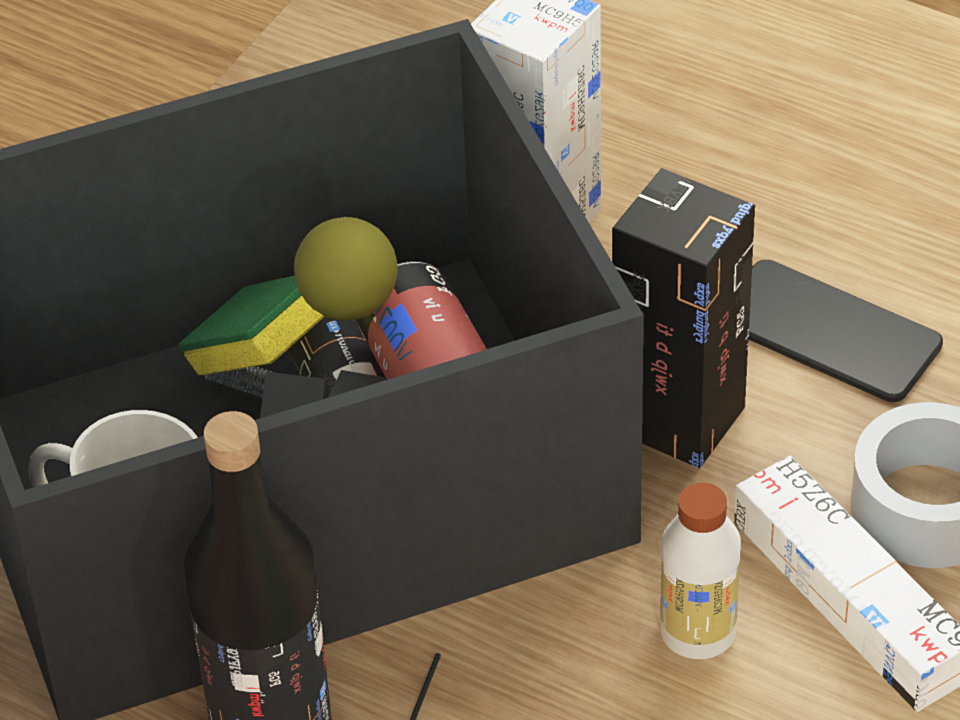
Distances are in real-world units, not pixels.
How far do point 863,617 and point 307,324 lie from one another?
41.0cm

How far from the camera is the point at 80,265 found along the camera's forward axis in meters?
2.049

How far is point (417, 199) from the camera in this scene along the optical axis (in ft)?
6.973

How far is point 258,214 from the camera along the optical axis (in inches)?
81.81

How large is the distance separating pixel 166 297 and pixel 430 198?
199 millimetres

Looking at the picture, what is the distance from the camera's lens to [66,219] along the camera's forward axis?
201.5 centimetres

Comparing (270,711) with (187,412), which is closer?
(270,711)

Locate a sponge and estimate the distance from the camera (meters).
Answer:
(250, 328), 1.969 meters

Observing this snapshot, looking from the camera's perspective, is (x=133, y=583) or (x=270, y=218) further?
(x=270, y=218)

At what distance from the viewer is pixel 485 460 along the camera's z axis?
1887 millimetres

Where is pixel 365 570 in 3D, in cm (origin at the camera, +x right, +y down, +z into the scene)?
(-7.3, 13.4, 191.9)

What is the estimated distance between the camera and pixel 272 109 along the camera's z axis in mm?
2015

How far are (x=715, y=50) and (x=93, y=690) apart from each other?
0.758 metres

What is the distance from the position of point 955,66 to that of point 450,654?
67.6cm

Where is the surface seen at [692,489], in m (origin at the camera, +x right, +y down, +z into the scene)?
(0.132, 0.080, 1.869)

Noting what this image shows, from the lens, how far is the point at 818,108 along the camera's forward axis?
2.290m

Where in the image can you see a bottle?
(253, 592)

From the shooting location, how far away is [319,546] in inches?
74.21

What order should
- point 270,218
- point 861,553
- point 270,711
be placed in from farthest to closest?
1. point 270,218
2. point 861,553
3. point 270,711
